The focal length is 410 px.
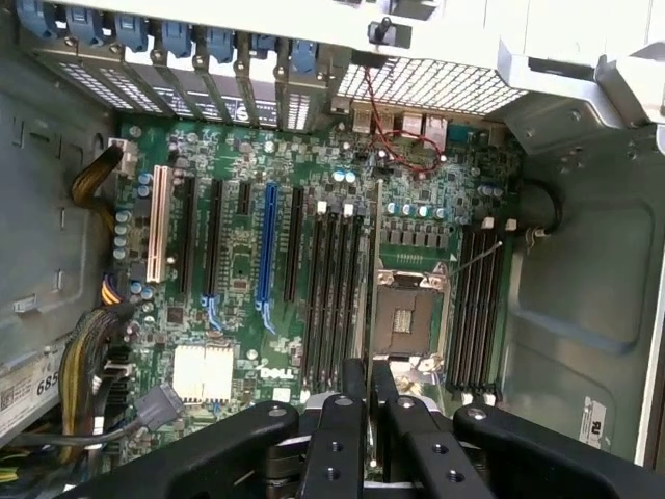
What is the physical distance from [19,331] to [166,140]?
165 millimetres

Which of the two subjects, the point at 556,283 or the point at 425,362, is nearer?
the point at 556,283

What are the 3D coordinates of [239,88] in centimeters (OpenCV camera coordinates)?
(-5.3, -9.4, 23.3)

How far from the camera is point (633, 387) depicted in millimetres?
230

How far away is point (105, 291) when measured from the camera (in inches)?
11.15

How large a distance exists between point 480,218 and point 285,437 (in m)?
0.29

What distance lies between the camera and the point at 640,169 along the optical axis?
23.2 centimetres

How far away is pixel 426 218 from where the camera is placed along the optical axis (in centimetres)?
34.1

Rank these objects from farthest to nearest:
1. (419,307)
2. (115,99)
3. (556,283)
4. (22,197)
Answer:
(419,307) → (556,283) → (115,99) → (22,197)

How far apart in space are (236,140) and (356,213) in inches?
4.32

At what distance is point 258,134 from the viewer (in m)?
0.32

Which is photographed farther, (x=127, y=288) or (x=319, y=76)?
(x=127, y=288)

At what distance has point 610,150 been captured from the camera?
24.7 cm

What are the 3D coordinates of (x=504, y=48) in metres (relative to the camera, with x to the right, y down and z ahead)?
(0.081, -0.096, 0.190)

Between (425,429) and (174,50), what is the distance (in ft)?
0.66

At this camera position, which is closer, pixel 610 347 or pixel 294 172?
pixel 610 347

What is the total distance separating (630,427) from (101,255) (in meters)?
0.37

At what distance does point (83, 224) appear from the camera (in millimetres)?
280

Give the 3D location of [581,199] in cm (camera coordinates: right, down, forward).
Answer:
(17.2, -3.8, 28.0)

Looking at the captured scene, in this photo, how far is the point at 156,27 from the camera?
0.20m

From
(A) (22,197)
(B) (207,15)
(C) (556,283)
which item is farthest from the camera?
(C) (556,283)

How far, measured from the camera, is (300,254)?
330 millimetres

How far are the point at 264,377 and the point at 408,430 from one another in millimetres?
257
